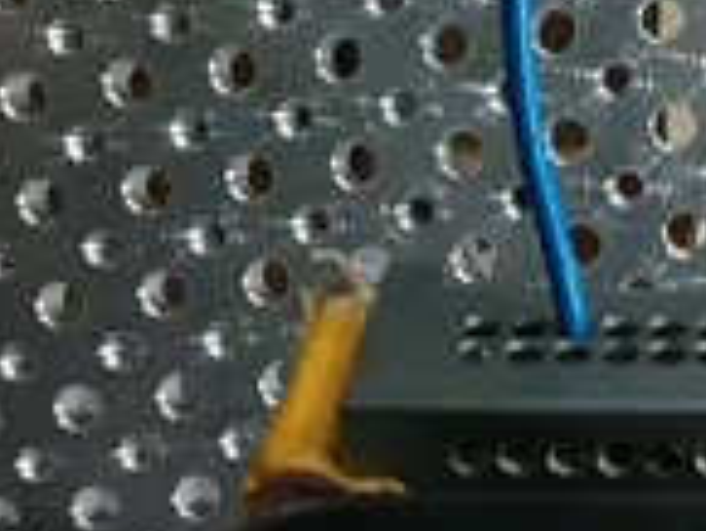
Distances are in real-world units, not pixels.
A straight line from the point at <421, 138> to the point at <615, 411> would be 170 mm long.
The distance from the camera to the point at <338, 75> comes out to 278 mm.
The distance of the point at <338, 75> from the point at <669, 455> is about 179 mm.
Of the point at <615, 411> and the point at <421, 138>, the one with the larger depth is the point at <421, 138>.
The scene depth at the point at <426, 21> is 270 mm.
